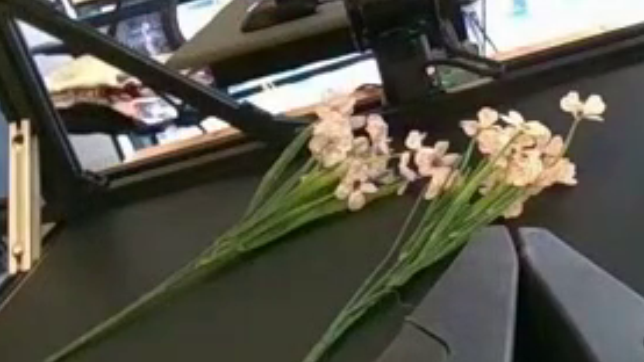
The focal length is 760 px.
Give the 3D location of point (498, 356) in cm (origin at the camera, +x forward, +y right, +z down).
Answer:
(6.7, 1.6, 1.6)

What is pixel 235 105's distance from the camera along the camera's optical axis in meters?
0.77

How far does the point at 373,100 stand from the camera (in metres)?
0.77

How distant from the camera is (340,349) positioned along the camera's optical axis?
1.424 feet

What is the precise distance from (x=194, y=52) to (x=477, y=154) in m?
0.67

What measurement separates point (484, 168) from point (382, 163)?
0.11m

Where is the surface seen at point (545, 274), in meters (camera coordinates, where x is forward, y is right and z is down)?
(0.085, 0.026, 0.011)

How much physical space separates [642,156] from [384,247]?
201 millimetres

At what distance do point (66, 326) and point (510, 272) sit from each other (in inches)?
21.11

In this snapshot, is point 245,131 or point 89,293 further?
point 245,131

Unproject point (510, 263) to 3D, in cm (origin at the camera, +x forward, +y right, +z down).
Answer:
(8.8, 2.2, 1.0)

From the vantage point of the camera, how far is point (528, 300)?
84 millimetres

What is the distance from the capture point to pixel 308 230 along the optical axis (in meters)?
0.59

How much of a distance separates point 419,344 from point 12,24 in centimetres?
75.5

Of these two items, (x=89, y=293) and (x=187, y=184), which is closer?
(x=89, y=293)

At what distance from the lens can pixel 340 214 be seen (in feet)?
1.98

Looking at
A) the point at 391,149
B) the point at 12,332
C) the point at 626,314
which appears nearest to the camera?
the point at 626,314

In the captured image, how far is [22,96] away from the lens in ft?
2.52

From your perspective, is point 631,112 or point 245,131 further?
point 245,131

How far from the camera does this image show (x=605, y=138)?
0.58 m

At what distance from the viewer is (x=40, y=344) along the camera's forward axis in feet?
1.84

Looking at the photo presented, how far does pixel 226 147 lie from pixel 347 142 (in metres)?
0.20

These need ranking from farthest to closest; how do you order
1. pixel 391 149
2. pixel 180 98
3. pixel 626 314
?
1. pixel 180 98
2. pixel 391 149
3. pixel 626 314
